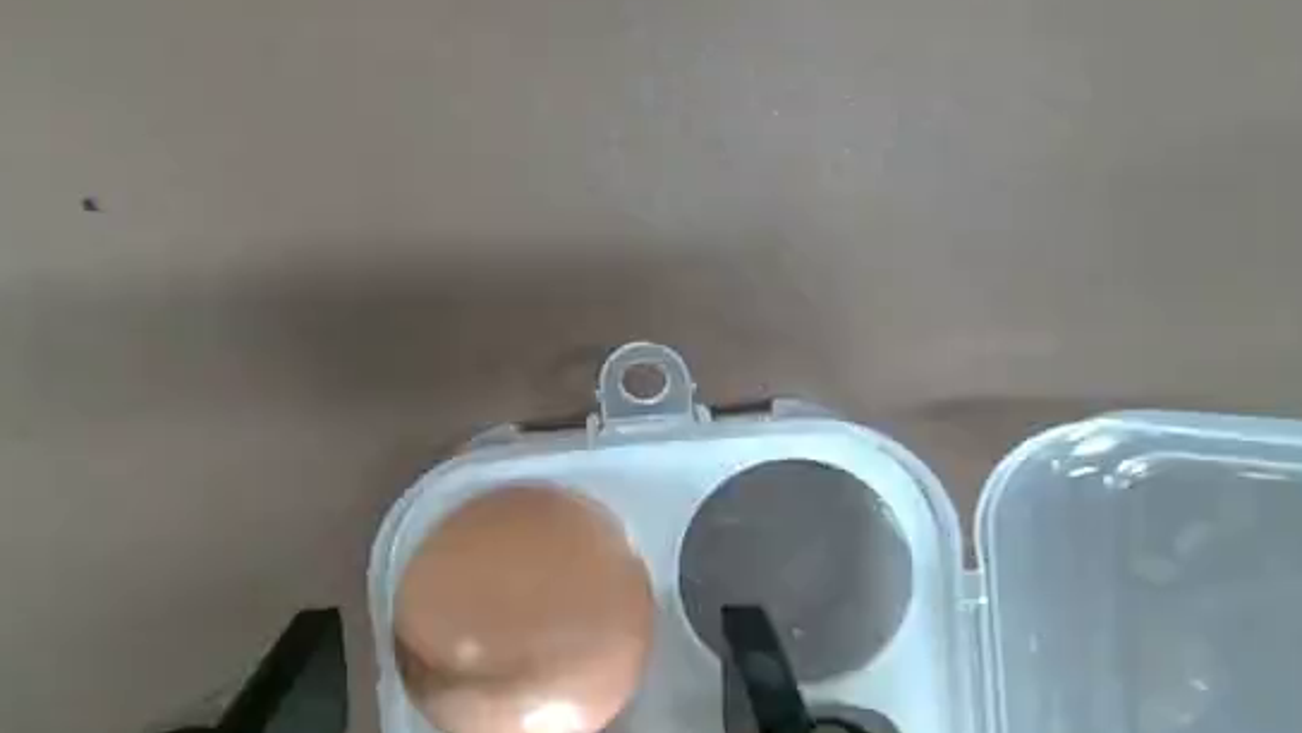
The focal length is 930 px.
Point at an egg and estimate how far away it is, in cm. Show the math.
Location: (525, 604)
Edge pixels: (393, 620), (652, 620)
Apparent span = 652 - 393 = 259 px
Physical span ≈ 4.1 cm
Depth = focal length · physical span / apparent span = 930 · 4.1 / 259 = 14.7 cm
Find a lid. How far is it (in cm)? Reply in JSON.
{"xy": [1169, 552], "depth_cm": 16.0}
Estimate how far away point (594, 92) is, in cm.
18.9
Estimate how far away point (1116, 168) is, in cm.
18.8
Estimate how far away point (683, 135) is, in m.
0.19
